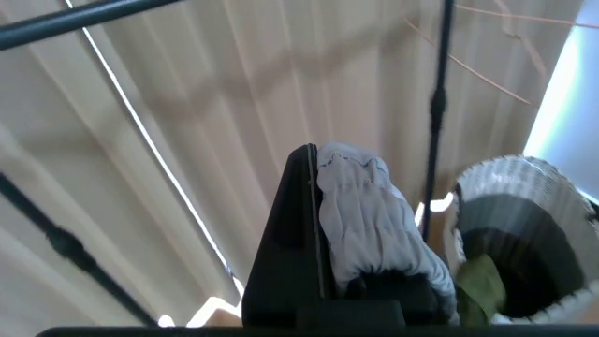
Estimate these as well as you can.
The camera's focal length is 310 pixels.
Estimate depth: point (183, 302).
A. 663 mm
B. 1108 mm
B
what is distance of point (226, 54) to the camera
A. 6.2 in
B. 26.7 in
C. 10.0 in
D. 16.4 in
B
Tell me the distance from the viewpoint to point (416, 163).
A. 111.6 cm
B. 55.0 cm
A
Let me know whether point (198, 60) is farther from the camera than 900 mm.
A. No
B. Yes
A
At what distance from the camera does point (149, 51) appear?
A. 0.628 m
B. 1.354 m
A
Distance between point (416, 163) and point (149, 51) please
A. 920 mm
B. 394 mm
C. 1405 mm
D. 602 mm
A
